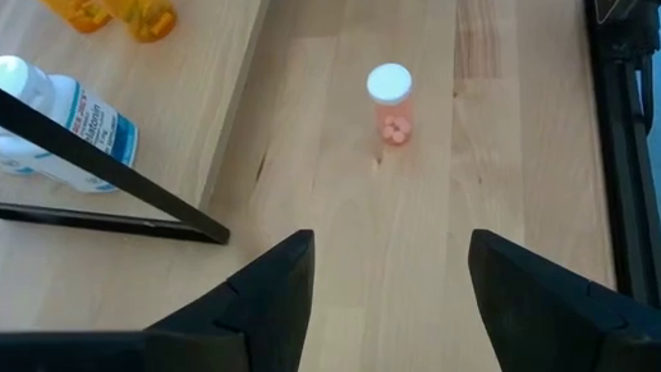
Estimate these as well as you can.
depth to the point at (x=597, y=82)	28 cm
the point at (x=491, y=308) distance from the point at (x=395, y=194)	19 cm
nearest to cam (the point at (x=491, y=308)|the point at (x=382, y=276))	the point at (x=491, y=308)
